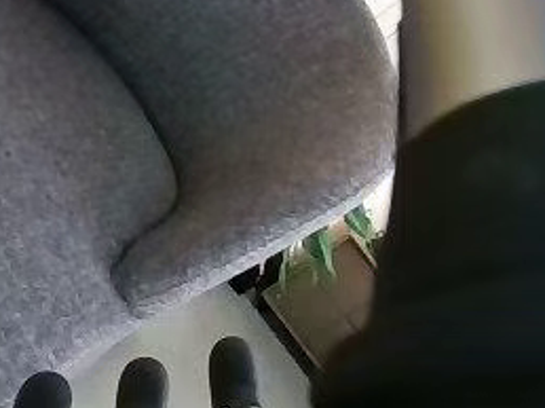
How far back from the lens is the point at <123, 165>? Round it. Don't use digits.

Eighty-two centimetres

Work out which of the point at <311, 140> and the point at <288, 375> is closer to the camera.

The point at <311, 140>

Determine the distance from the point at <383, 98> to the point at <11, 332>. Round it. Don't use digits.

Sixty-one centimetres

What depth does the camera see the point at <7, 286> at? Round it. Don't use digits.

Fifty-two centimetres

Of the point at <383, 98> and the point at <64, 225>, which one is farther from the camera?

The point at <383, 98>

